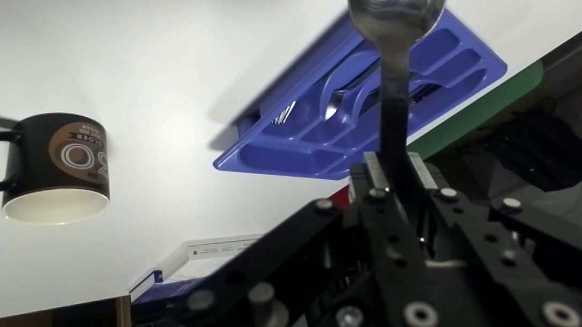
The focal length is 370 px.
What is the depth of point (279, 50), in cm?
40.4
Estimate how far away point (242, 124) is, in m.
0.498
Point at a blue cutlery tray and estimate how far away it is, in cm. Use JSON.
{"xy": [289, 161], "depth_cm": 59.1}
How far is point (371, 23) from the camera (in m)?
0.157
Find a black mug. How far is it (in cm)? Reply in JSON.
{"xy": [57, 155], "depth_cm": 35.9}
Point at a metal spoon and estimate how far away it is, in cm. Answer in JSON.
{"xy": [394, 20], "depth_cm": 15.6}
